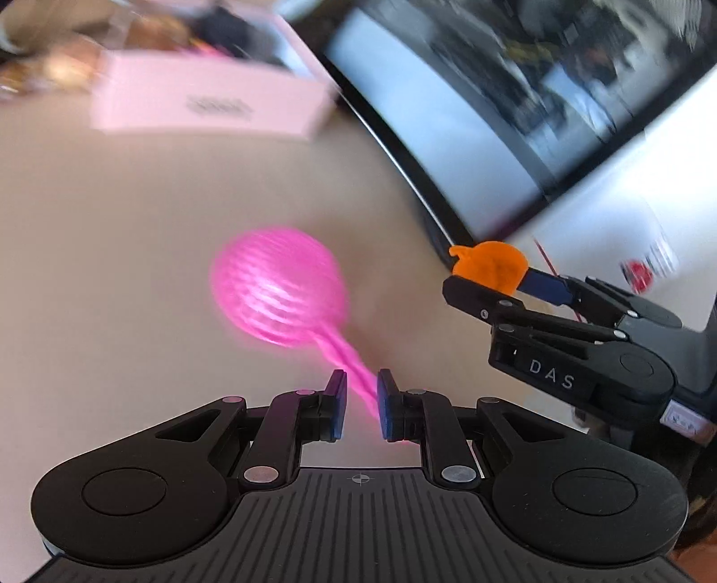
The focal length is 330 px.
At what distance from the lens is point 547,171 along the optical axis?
23.4 centimetres

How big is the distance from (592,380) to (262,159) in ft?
0.87

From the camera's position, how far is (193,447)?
0.06 meters

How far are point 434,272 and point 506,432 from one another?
0.790 feet

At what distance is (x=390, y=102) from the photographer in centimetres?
32.3

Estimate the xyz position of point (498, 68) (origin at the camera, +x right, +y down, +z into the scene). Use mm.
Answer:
(135, -226, 255)

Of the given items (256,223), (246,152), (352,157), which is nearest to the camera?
(256,223)

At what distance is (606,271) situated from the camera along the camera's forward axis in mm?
354

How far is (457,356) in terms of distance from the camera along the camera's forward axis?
262 mm

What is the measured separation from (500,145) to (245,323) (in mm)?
254

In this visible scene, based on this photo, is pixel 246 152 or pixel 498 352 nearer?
pixel 498 352

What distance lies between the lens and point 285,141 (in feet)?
0.91

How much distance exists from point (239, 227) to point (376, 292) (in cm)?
10.7

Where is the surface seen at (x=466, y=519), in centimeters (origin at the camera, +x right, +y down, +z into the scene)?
(1.8, 3.8, 4.6)

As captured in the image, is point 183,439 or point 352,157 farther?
point 352,157

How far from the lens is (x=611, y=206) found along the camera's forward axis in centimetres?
32.7

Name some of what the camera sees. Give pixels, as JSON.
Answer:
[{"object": "pink mesh scoop", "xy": [278, 287]}]

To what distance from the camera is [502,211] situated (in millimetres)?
272
